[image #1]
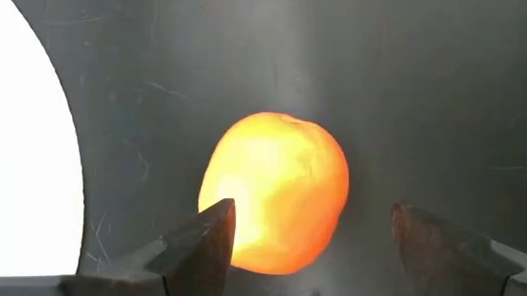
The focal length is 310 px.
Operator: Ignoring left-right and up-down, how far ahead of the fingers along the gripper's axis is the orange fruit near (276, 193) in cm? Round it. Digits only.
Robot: 1
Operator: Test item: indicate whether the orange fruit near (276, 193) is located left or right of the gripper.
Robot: left
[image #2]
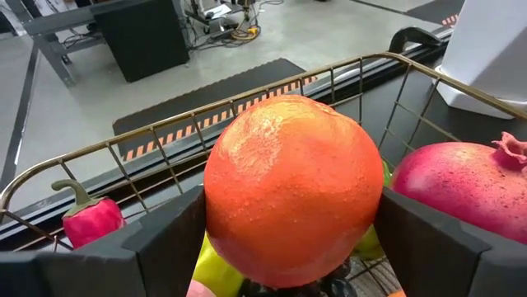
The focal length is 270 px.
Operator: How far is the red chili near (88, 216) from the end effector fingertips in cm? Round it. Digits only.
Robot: 12
